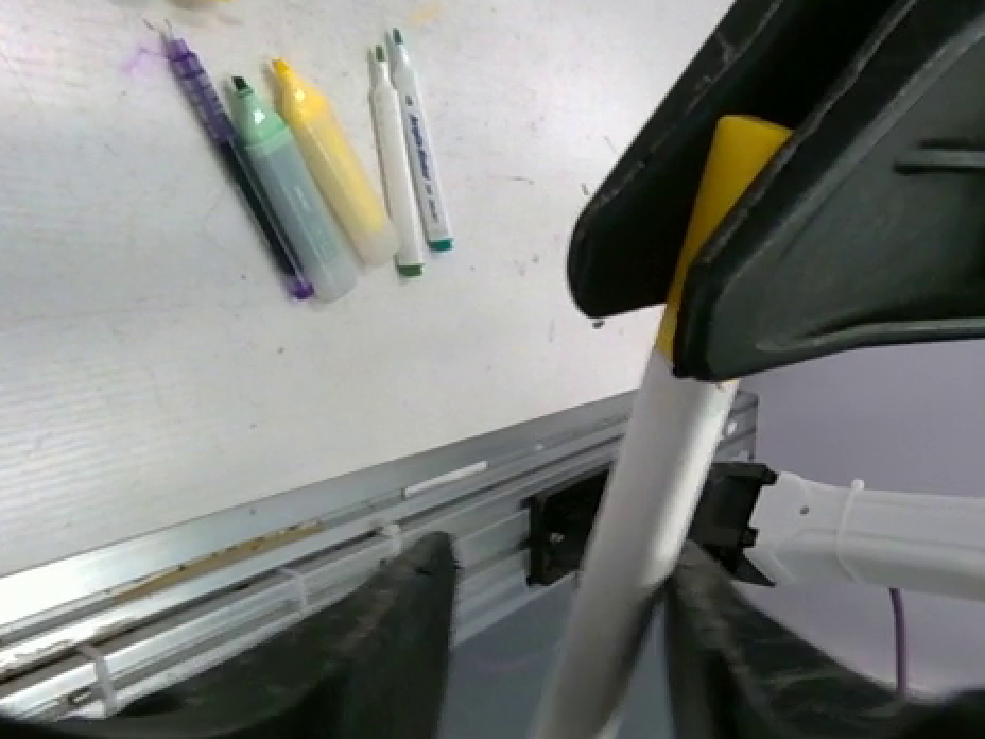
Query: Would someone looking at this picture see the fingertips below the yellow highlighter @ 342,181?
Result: Yes.
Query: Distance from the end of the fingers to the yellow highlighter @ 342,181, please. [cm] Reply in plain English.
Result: Straight-line range from the fingertips to the yellow highlighter @ 342,181: 30.3 cm.
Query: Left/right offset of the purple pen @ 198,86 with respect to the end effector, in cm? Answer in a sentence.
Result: The left-right offset of the purple pen @ 198,86 with respect to the end effector is 15.3 cm left.
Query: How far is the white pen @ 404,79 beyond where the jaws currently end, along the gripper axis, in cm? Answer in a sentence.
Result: The approach-axis offset between the TCP and the white pen @ 404,79 is 33.2 cm.
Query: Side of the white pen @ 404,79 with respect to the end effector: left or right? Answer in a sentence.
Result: With the gripper as reference, the white pen @ 404,79 sits to the left.
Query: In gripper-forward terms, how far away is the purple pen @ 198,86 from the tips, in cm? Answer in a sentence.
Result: The approach-axis offset between the TCP and the purple pen @ 198,86 is 24.6 cm.
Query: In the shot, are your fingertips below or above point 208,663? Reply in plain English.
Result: The fingertips appear above point 208,663 in the shot.
